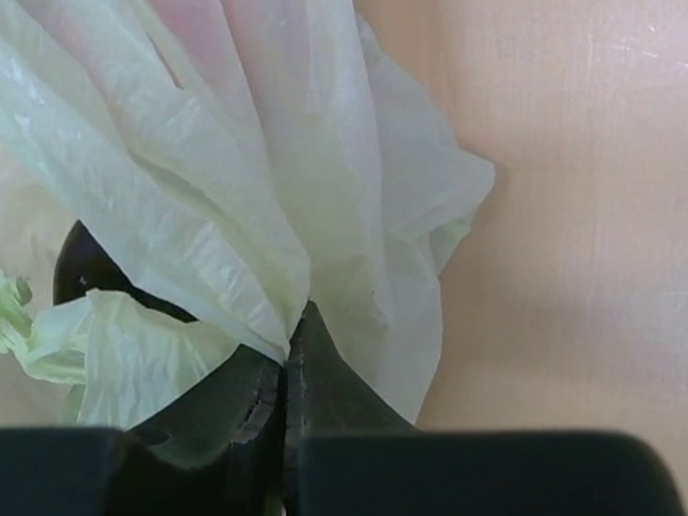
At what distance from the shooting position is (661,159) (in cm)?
17.4

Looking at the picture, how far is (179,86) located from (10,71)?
1.49 inches

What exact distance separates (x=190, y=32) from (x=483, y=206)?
0.10m

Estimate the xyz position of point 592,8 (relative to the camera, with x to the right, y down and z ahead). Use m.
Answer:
(0.067, -0.067, 0.172)

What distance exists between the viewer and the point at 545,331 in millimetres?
191

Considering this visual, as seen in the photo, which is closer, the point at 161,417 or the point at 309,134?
the point at 161,417

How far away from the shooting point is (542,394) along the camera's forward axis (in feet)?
0.64

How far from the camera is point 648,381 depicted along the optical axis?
7.30 inches

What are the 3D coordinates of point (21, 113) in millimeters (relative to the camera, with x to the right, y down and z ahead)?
(-68, -31, 130)

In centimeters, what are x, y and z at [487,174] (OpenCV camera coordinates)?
(4.0, -2.4, 18.0)

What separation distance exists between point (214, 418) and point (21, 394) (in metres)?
0.20

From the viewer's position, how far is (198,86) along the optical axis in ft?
0.50

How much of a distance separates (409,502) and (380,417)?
5.2 cm

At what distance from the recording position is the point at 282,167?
0.16 meters

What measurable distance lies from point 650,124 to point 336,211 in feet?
0.29

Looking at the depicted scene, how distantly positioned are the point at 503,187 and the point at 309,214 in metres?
0.06

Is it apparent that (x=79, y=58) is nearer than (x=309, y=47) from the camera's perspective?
Yes

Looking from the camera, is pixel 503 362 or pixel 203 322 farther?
pixel 503 362

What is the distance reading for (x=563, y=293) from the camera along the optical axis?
188 mm

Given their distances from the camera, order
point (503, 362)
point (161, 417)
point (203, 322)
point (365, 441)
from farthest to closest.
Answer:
point (503, 362)
point (203, 322)
point (161, 417)
point (365, 441)

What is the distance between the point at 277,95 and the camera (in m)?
0.17

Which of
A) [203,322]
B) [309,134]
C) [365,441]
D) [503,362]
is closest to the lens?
[365,441]

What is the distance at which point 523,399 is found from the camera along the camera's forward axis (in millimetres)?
197
